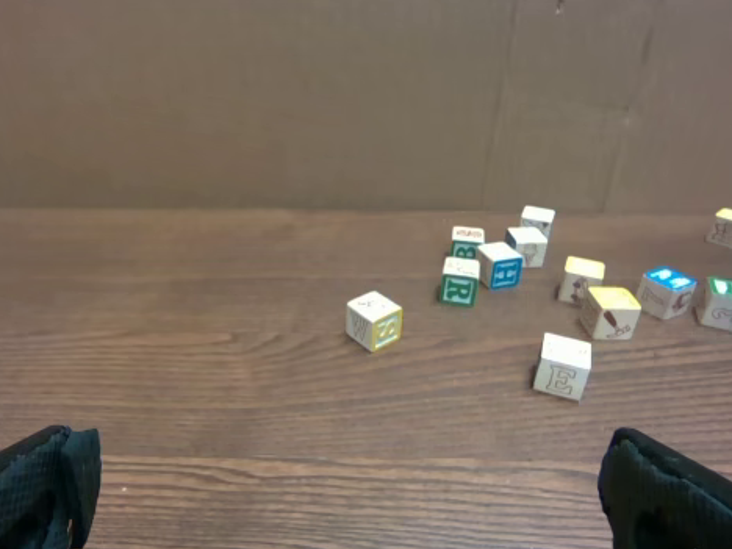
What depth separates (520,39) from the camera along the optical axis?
1.789ft

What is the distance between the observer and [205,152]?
0.62 metres

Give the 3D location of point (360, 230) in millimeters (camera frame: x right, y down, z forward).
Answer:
(-7, -49, 574)

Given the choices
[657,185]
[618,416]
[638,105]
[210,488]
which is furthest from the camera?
[657,185]

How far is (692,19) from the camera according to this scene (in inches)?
21.21

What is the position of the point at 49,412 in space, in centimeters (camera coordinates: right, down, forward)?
(-20.8, 9.1, 31.7)

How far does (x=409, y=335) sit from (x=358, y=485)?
0.15 metres

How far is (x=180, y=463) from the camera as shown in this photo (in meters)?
0.29

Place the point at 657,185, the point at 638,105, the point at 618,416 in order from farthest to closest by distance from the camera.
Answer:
the point at 657,185, the point at 638,105, the point at 618,416

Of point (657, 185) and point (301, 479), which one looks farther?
point (657, 185)

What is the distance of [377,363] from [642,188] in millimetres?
441

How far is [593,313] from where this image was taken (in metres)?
0.41

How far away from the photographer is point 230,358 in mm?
373

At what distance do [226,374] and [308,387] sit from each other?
61mm

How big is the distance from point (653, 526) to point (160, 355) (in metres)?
0.35

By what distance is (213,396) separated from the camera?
1.107ft

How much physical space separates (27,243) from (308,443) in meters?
0.42

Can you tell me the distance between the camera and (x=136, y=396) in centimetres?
33.4

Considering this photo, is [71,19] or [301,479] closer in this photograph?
[301,479]

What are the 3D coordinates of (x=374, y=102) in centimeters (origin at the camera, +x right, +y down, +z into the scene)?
(0.9, -19.5, 58.0)

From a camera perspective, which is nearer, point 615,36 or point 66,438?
point 66,438

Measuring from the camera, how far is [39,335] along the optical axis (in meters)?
0.39

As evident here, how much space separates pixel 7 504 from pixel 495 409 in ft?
1.01
